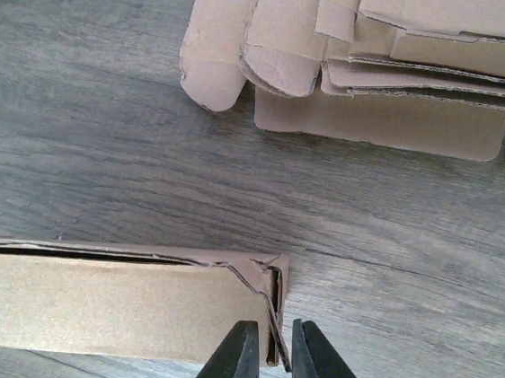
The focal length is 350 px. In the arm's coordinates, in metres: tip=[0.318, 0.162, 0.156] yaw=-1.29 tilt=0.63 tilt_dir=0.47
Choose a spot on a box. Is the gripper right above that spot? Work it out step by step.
Box: pixel (137, 301)
Spot straight below the gripper: (302, 304)
Offset right in the image ≈ -0.052 m
Offset up in the image ≈ 0.009 m
Image right, in the arm's axes = (cos(yaw), sin(yaw)) = (cos(-1.29), sin(-1.29)) = (0.277, -0.961)
Image up, in the arm's axes = (-sin(yaw), cos(yaw)) = (0.961, 0.277)
Move = offset right × image right + offset up × image up = -0.052 × (0.277, -0.961) + 0.009 × (0.961, 0.277) = (-0.006, 0.052) m
Target = tip + move = (0.318, 0.162) + (-0.006, 0.052) = (0.312, 0.214) m
Length of the move = √((-0.006)² + 0.052²) = 0.052 m
Lined up (within 0.02 m)? 0.052 ≥ 0.02, so no
